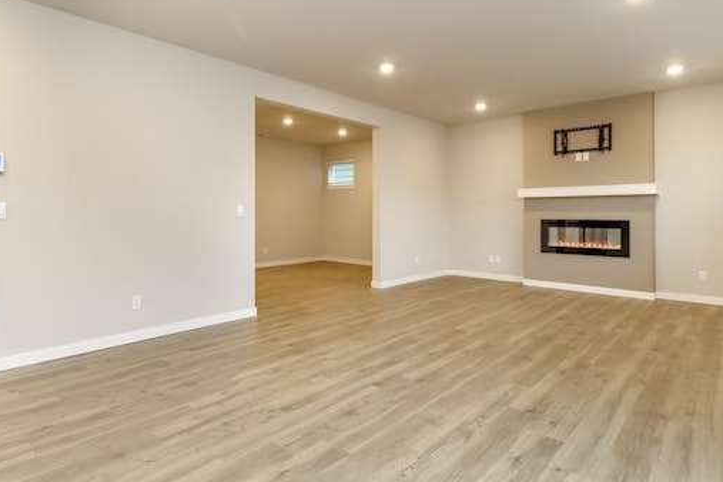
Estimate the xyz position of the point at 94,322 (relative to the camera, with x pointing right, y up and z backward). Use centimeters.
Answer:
(-230, -70, -355)

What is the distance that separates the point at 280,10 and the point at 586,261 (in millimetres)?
5403

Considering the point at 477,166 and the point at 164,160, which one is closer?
the point at 164,160

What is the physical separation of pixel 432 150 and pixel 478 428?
578 centimetres

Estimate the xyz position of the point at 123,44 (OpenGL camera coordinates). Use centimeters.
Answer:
(-214, 177, -357)

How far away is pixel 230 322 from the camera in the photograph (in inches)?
175

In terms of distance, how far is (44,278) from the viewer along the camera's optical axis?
10.6ft

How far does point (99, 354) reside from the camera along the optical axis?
3456mm

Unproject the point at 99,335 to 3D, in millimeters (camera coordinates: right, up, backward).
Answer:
(-2269, -811, -3571)

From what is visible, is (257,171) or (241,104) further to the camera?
(257,171)

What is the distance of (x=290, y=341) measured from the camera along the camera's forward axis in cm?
385

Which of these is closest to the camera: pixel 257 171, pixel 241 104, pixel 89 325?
pixel 89 325

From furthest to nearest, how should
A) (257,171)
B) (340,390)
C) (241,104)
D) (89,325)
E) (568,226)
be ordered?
(257,171) → (568,226) → (241,104) → (89,325) → (340,390)

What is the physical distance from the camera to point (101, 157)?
138 inches

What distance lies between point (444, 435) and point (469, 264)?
221 inches

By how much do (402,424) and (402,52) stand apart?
3.45 m

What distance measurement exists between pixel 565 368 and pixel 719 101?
4.50m

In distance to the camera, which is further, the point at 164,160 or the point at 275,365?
the point at 164,160

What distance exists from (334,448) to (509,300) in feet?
13.4

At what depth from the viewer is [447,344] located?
380 centimetres

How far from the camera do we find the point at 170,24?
3456 millimetres

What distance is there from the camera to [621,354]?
142 inches

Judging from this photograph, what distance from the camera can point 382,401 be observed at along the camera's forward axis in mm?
2688
